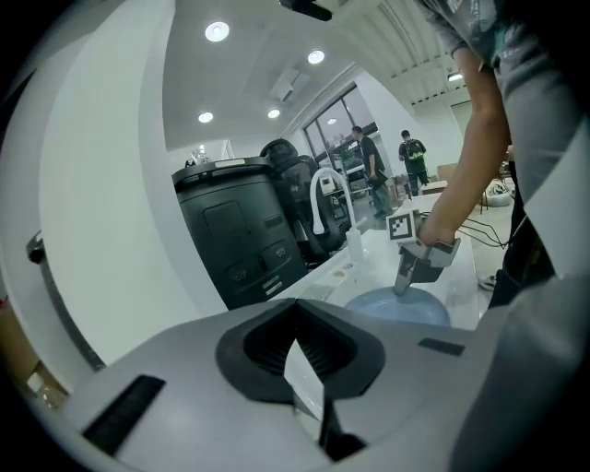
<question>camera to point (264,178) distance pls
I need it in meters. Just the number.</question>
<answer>0.69</answer>
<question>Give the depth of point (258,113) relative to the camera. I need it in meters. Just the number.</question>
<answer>4.31</answer>
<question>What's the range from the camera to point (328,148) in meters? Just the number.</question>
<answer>5.21</answer>
